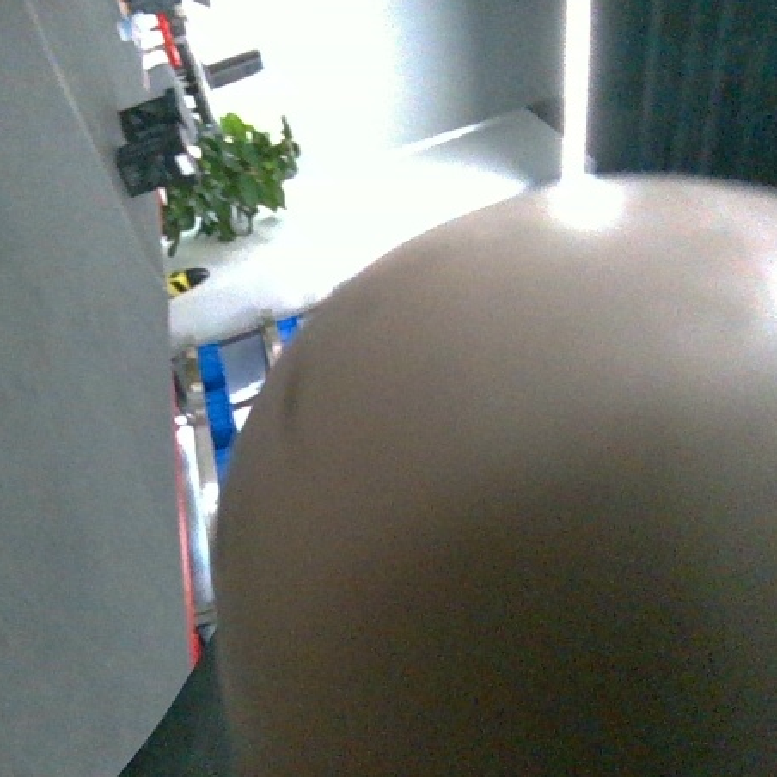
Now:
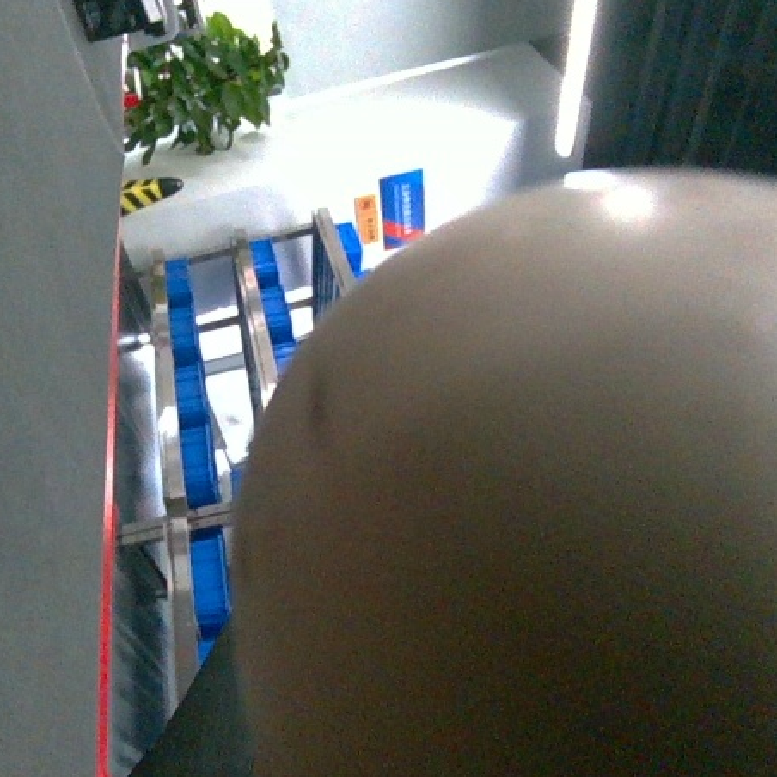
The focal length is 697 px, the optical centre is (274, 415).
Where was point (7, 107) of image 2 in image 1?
[70, 283]
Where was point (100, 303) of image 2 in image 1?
[156, 434]
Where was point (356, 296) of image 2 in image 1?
on the gripper
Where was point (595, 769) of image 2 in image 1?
on the gripper
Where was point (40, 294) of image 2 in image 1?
[110, 446]
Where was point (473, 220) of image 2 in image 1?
on the gripper
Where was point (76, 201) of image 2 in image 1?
[129, 346]
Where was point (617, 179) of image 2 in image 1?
on the gripper
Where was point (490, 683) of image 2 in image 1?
on the gripper
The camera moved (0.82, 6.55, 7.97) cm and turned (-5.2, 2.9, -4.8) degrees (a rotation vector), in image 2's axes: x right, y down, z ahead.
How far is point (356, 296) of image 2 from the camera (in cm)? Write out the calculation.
Same point in image 1: it moves with the camera, so can't triangulate
Depth ≈ 8.4 cm
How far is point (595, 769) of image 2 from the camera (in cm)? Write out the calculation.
Same point in image 1: it moves with the camera, so can't triangulate
Depth ≈ 5.8 cm
